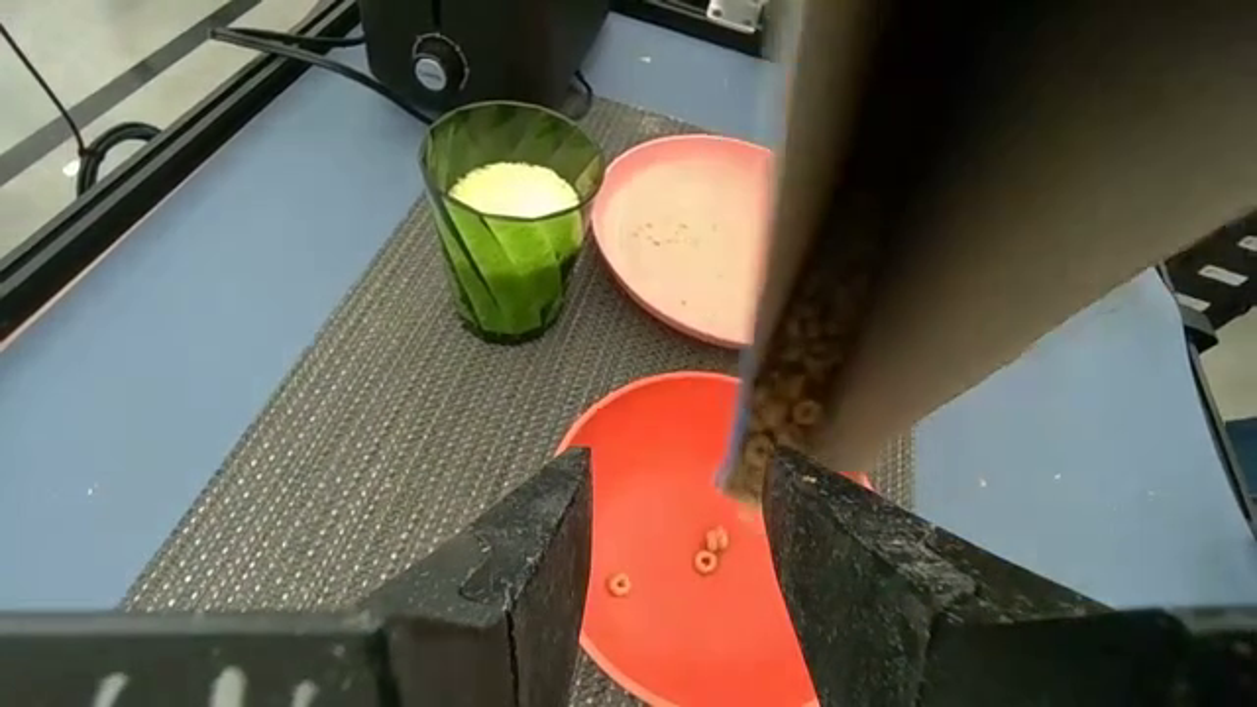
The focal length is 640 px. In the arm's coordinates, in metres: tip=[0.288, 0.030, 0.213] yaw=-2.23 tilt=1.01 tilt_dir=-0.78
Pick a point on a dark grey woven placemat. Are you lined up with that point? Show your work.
Dark grey woven placemat: pixel (417, 415)
Spot straight below the gripper: (568, 696)
Error right in the picture ≈ -0.089 m
Error up in the picture ≈ 0.132 m
Picture right, in the arm's axes = (cos(yaw), sin(yaw)) = (cos(-2.23), sin(-2.23)) = (-0.612, -0.790)
Picture up, in the arm's axes = (-sin(yaw), cos(yaw)) = (0.790, -0.612)
Move = error right * picture right + error up * picture up = -0.089 * (-0.612, -0.790) + 0.132 * (0.790, -0.612) = (0.159, -0.010) m
New position = tip + move = (0.288, 0.030) + (0.159, -0.010) = (0.447, 0.020) m
Length of the move = sqrt(0.159^2 + (-0.010)^2) = 0.159 m
Lined up (within 0.02 m)? 0.159 >= 0.02, so no
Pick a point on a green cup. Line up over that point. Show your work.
Green cup: pixel (507, 252)
Spot straight below the gripper: (568, 696)
Error right in the picture ≈ -0.048 m
Error up in the picture ≈ 0.175 m
Picture right, in the arm's axes = (cos(yaw), sin(yaw)) = (cos(-2.23), sin(-2.23)) = (-0.612, -0.790)
Picture up, in the arm's axes = (-sin(yaw), cos(yaw)) = (0.790, -0.612)
Move = error right * picture right + error up * picture up = -0.048 * (-0.612, -0.790) + 0.175 * (0.790, -0.612) = (0.168, -0.069) m
New position = tip + move = (0.288, 0.030) + (0.168, -0.069) = (0.456, -0.039) m
Length of the move = sqrt(0.168^2 + (-0.069)^2) = 0.182 m
Already lined up (within 0.02 m)? 0.182 >= 0.02, so no
